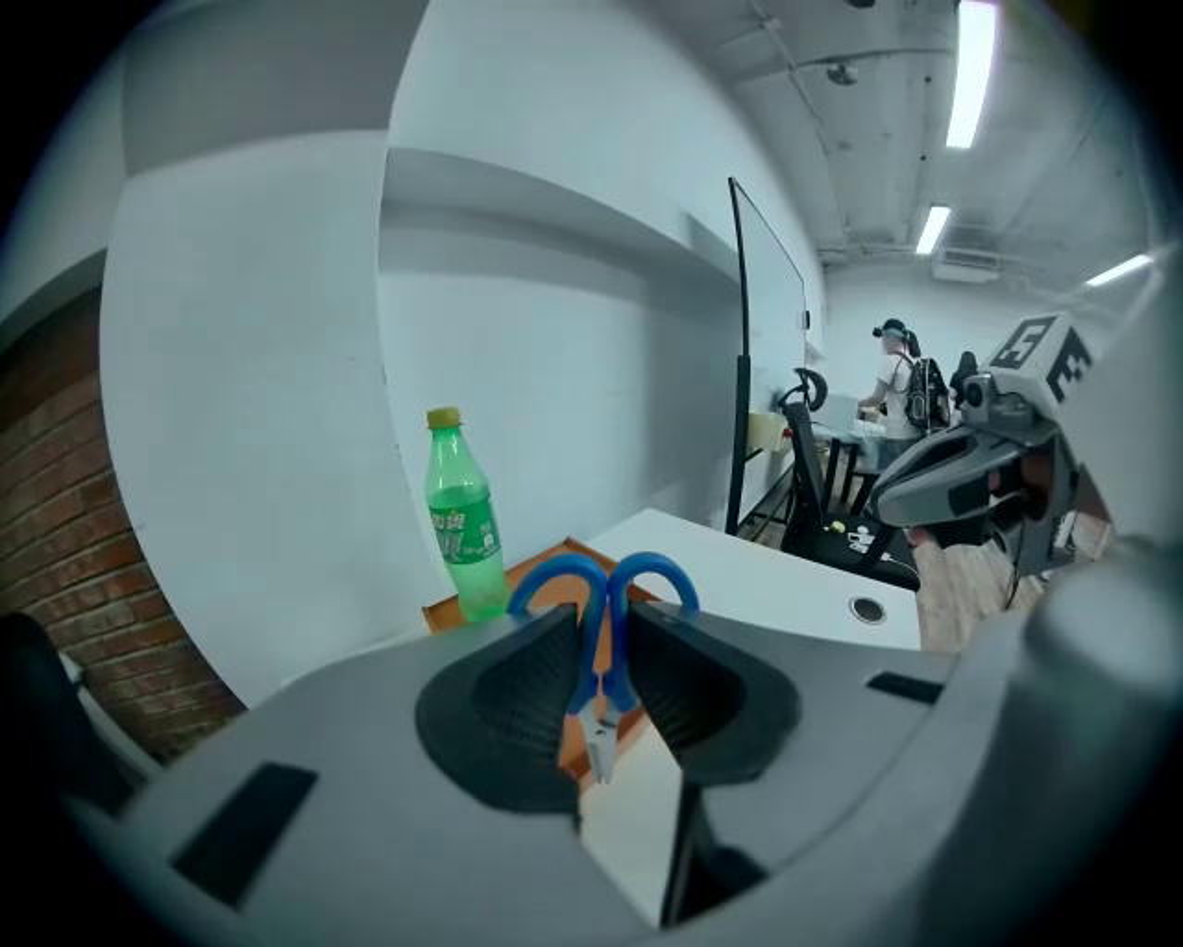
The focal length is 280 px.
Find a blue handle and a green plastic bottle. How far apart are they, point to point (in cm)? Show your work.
Blue handle: pixel (638, 563), depth ≈ 10.0 cm
Green plastic bottle: pixel (466, 533), depth ≈ 24.0 cm
Difference across the image ≈ 13.6 cm
Depth difference = 24.0 - 10.0 = 14.0 cm
Total distance = sqrt(difference across the image^2 + depth difference^2) = sqrt(13.6^2 + 14.0^2) = 19.5 cm
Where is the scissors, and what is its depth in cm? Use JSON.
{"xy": [605, 590], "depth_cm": 10.0}
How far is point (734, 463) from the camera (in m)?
0.806
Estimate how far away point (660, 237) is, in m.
0.613
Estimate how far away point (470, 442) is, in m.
0.549
